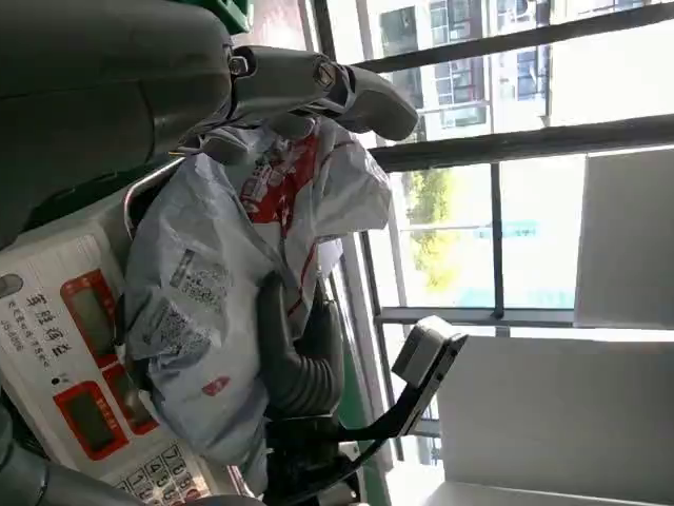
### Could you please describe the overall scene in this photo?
Robotic hands are at work around a grey-white plastic package with red and black printing, beside an electronic scale with red-framed displays and a keypad. Large dark-framed windows with pale blinds let in bright daylight, and the view appears turned on its side.

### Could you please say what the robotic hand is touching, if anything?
A grey-white plastic package

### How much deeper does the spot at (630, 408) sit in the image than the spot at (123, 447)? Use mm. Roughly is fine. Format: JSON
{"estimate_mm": 1988}

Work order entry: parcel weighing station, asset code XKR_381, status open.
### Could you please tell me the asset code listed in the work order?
XKR_381

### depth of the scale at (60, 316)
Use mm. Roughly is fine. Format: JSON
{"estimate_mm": 327}

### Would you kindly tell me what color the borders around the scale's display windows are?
Red

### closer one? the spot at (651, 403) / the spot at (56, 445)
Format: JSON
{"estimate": "spot at (56, 445)"}

